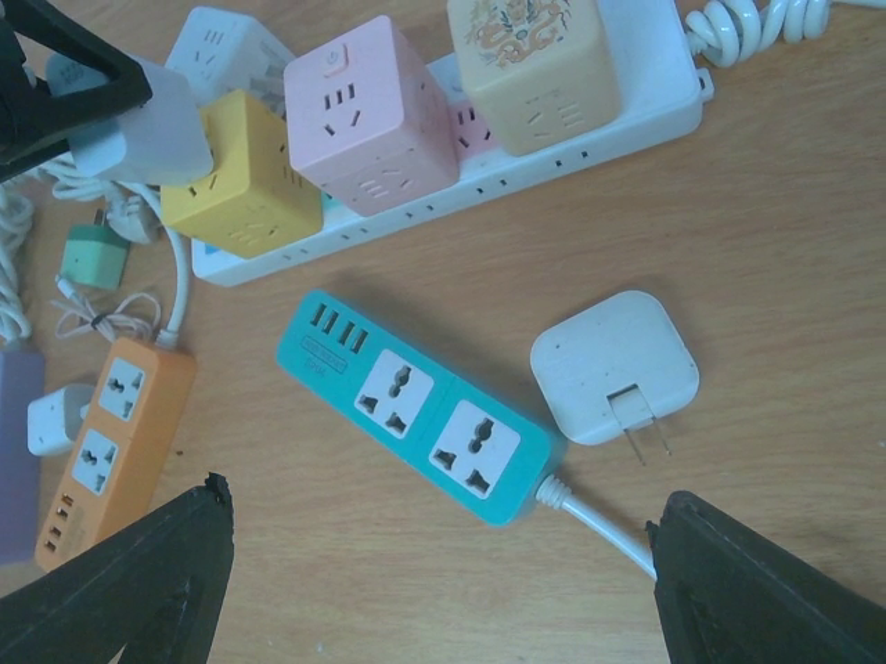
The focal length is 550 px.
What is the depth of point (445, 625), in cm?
26.6
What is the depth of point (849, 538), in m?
0.208
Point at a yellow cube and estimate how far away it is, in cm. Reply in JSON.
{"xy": [254, 206], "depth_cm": 26.5}
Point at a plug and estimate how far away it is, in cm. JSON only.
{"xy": [370, 137], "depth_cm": 22.6}
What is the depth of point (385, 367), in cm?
27.1
